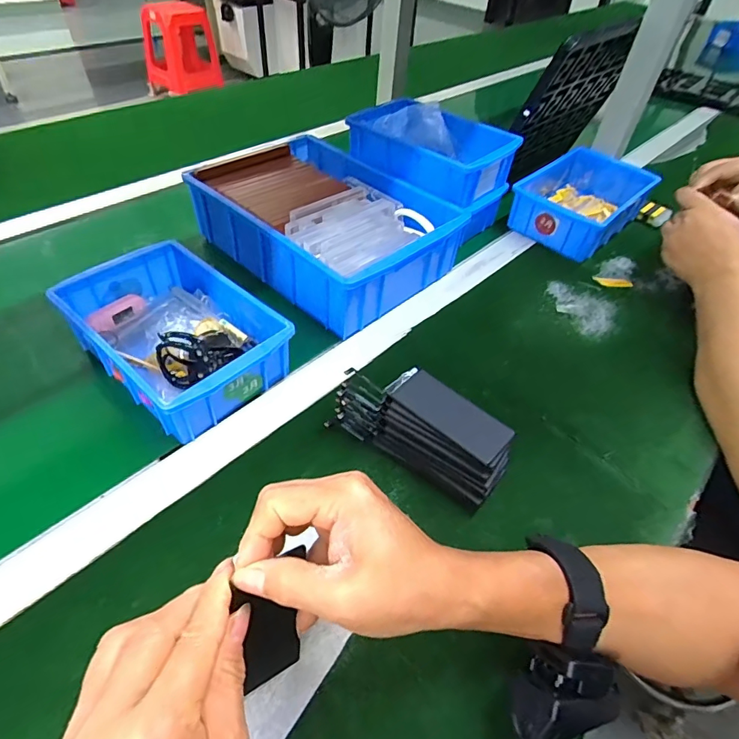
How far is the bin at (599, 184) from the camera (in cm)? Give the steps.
Edges: (519, 181), (620, 231)
Real size ≈ 16.6 cm
Apparent size = sqrt((620 - 519)^2 + (231 - 181)^2) = 113 px
Focal length ≈ 470 px
Distance from the camera = focal length * real size / apparent size = 470 * 16.6 / 113 = 69.0 cm
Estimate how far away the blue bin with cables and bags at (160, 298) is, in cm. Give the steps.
Edges: (101, 263), (243, 406)
Real size ≈ 19.0 cm
Apparent size = sqrt((243 - 101)^2 + (406 - 263)^2) = 202 px
Distance from the camera = focal length * real size / apparent size = 470 * 19.0 / 202 = 44.2 cm
